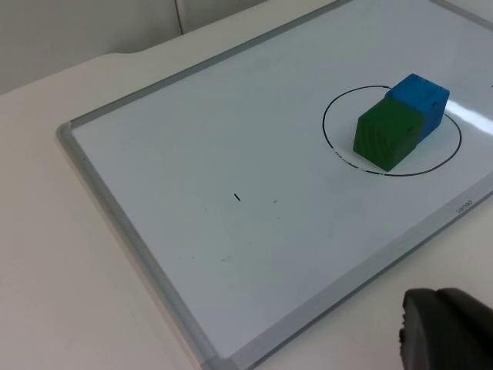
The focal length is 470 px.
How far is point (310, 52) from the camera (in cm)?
67.1
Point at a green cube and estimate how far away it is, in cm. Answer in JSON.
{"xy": [387, 135], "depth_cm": 48.2}
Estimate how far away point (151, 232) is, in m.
0.482
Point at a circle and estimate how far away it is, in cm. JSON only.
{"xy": [326, 127], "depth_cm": 56.5}
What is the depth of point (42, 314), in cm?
43.0
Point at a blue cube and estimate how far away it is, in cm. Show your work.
Position in the image: (420, 101)
Edge pixels: (405, 78), (438, 121)
Size in the image = sqrt((438 - 405)^2 + (121 - 78)^2) = 54 px
True size ≈ 6.0 cm
Depth = focal length * true size / size in the image = 470 * 6.0 / 54 = 52.2 cm
